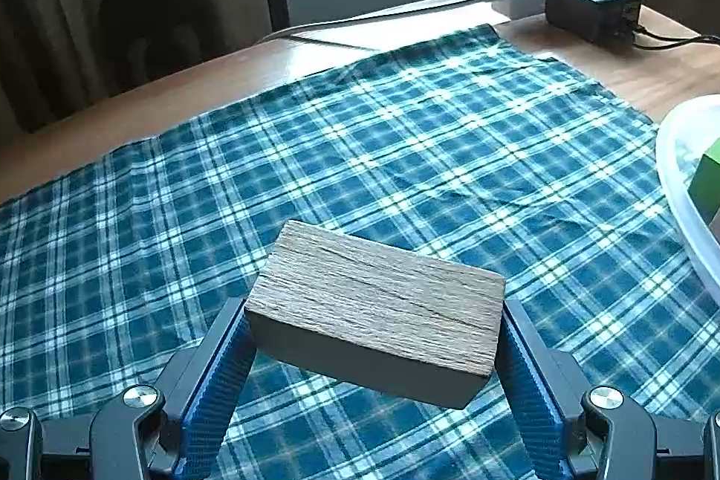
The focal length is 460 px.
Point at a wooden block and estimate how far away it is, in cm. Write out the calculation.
Position in the image: (342, 307)
Edge pixels: (255, 285), (496, 347)
Size in pixels = √((496 − 255)² + (347 − 285)²) = 249 px
Real size ≈ 5.8 cm
Depth = focal length × real size / size in pixels = 460 × 5.8 / 249 = 10.7 cm
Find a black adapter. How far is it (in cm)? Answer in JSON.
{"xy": [594, 9], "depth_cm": 35.1}
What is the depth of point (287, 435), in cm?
15.2
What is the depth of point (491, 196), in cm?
23.5
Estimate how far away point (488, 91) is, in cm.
31.2
